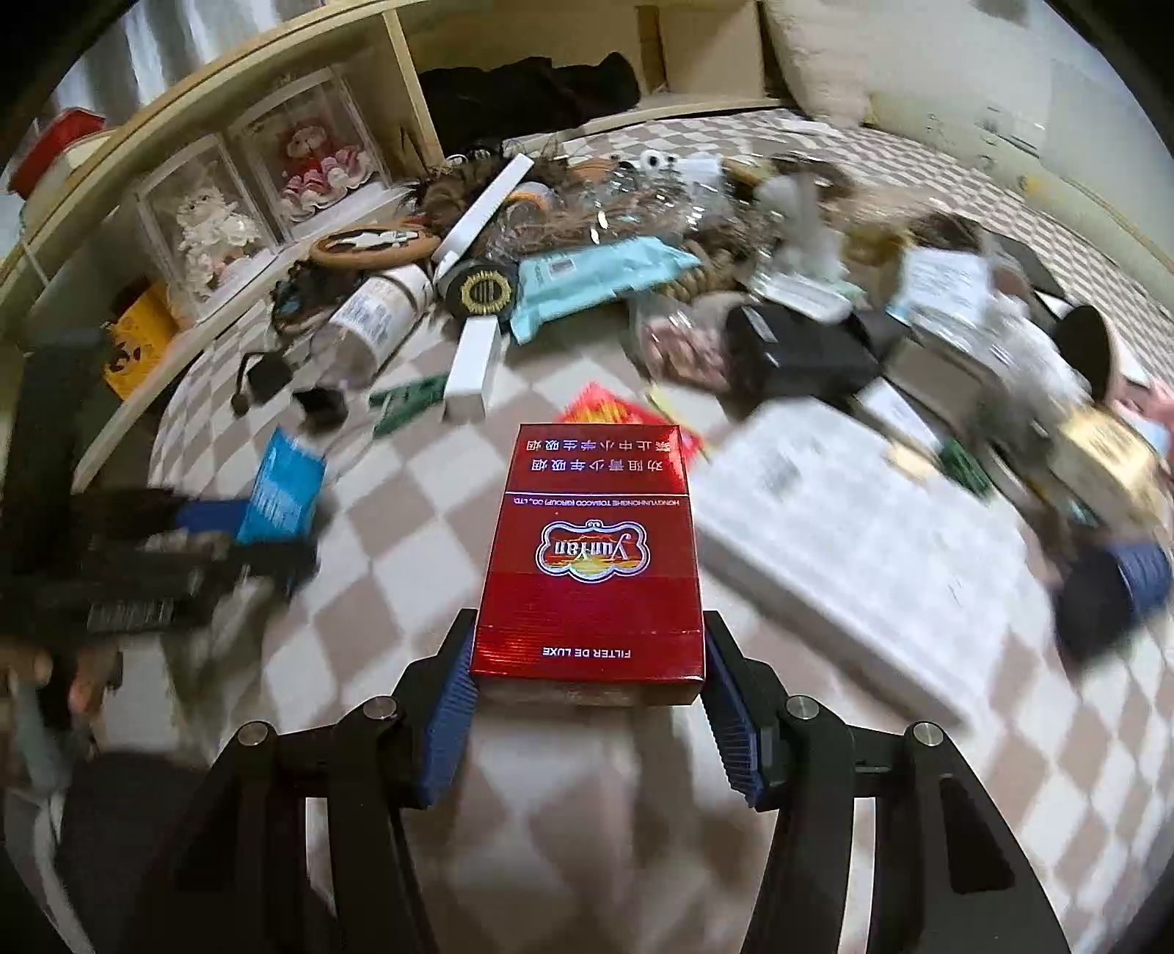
A grasp on the red box at <588, 614> requires a jaw opening of about 52 millimeters.
The distance between the lens and the teal packet at <287, 485> is 172 millimeters.
Along the camera's viewing axis, the red box at <588, 614> is 104 millimeters out.
The red packet at <596, 405> is at a depth of 216 millimeters.
